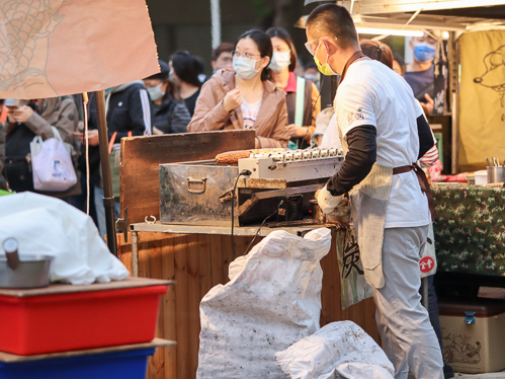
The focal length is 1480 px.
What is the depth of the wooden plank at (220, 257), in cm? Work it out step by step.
Edges: (220, 235), (222, 283)
Physical size ≈ 26.8 cm
Size in the image = sqrt((222 - 220)^2 + (283 - 235)^2) = 48 px
Distance from the camera = focal length * physical size / size in the image = 1480 * 26.8 / 48 = 826.3 cm
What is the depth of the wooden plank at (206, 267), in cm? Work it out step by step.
Edges: (199, 235), (200, 299)
Physical size ≈ 35.3 cm
Size in the image = sqrt((200 - 199)^2 + (299 - 235)^2) = 64 px
Distance from the camera = focal length * physical size / size in the image = 1480 * 35.3 / 64 = 816.3 cm
